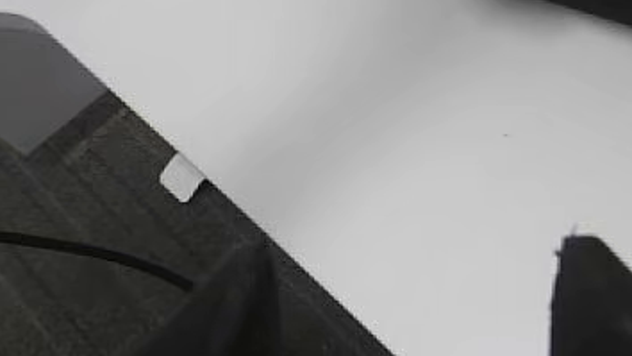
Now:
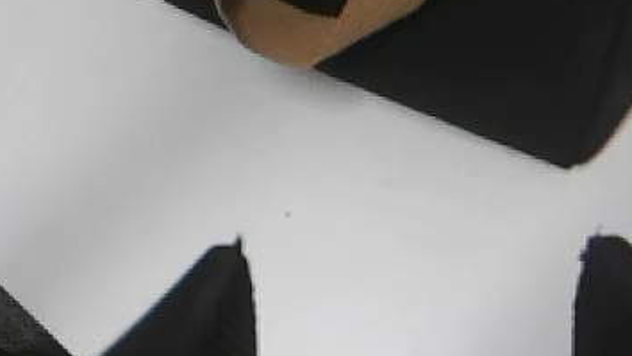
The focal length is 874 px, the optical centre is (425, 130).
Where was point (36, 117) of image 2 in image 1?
[263, 58]
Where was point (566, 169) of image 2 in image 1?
out of view
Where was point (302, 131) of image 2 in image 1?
[513, 60]
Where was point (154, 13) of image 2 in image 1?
out of view
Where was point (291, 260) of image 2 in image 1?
[508, 175]
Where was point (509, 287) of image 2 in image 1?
out of view
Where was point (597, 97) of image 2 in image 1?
out of view
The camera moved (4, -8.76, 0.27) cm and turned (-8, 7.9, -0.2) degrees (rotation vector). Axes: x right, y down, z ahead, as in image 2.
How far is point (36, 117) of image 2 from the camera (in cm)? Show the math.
Same point in image 1: (263, 58)
Lens distortion: small
Corrected for the turn = (263, 58) rotated by (8, -7.9, 0.2) degrees = (129, -73)
Disparity in y = -73 - 117 = -190 px
Pixels from centre = -73 - 130 = -203 px
Depth = (focal length * move down - pixels from centre * move ahead) / disparity = (874 * (-8.76) - (-203) * 0.27) / (-190) = (-7656.24 - (-54.81)) / (-190) = -7601.43 / (-190) = 40.0 cm
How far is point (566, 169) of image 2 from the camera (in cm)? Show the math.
Same point in image 1: out of view, so can't triangulate
Depth by eye ~ 37.1 cm
